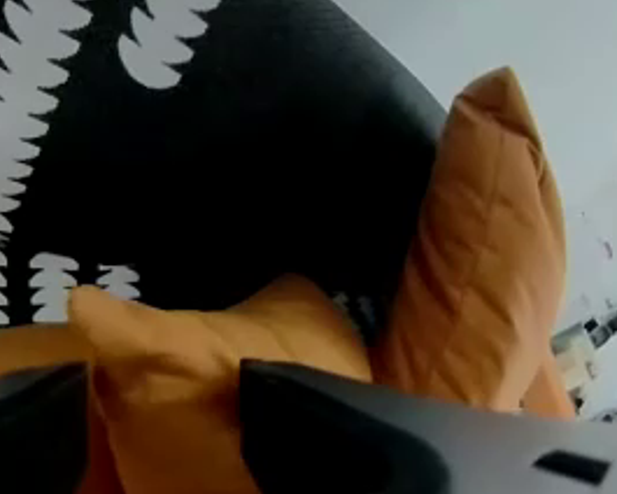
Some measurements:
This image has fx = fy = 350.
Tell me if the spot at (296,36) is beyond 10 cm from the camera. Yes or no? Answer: yes
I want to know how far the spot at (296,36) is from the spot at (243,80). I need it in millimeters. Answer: 48 mm
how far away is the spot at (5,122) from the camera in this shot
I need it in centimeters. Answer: 12 cm
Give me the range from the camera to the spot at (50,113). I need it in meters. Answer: 0.13 m
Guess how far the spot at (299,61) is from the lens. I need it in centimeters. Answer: 21 cm
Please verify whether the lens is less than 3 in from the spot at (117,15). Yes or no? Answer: no
